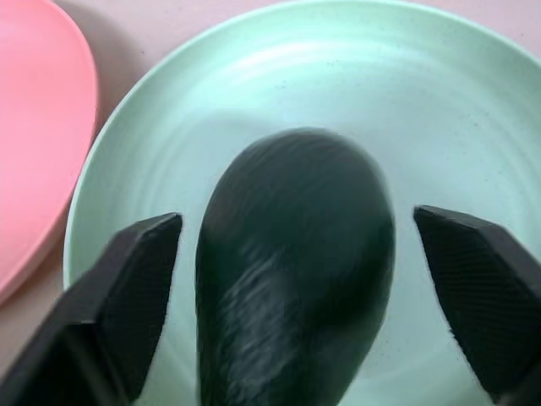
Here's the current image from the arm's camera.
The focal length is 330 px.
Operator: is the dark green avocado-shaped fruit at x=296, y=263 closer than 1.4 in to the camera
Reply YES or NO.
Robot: NO
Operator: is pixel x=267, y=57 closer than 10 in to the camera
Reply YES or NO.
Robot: YES
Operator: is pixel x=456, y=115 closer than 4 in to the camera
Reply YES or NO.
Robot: NO
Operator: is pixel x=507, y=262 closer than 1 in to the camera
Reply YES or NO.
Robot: NO
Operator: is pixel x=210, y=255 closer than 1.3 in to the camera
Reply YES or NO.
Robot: NO
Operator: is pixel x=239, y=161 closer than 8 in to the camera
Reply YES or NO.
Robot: YES
